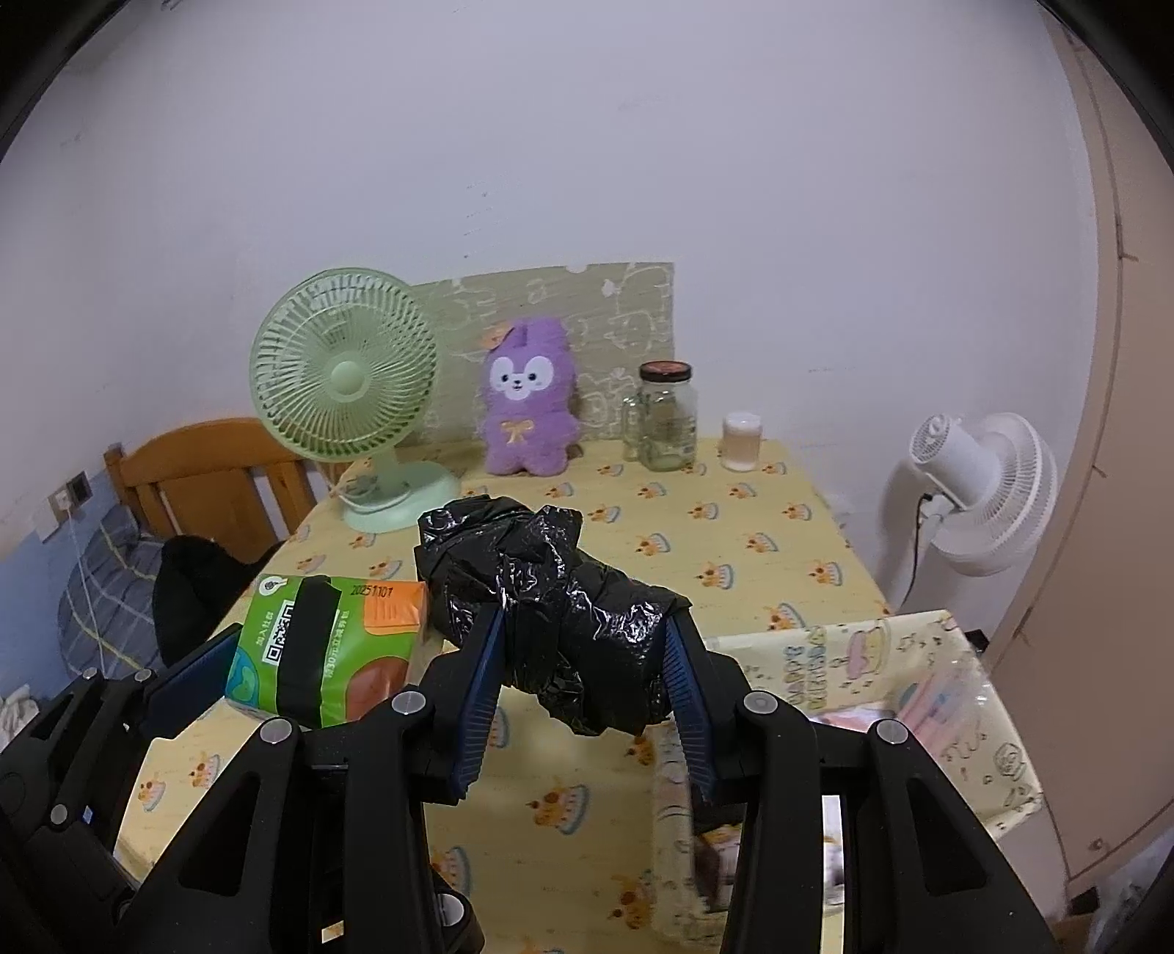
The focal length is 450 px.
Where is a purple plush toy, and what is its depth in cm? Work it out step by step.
Position in the image: (527, 428)
Endpoints: (484, 397), (569, 397)
Apparent span = 569 − 484 = 85 px
Physical span ≈ 11.8 cm
Depth = focal length × physical span ÷ apparent span = 450 × 11.8 ÷ 85 = 62.5 cm
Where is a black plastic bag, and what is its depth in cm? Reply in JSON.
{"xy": [585, 627], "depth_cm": 10.7}
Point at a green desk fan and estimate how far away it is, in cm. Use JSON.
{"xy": [344, 356], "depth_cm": 38.8}
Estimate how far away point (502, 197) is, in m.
0.531
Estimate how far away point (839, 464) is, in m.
0.710
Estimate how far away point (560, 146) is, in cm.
48.8
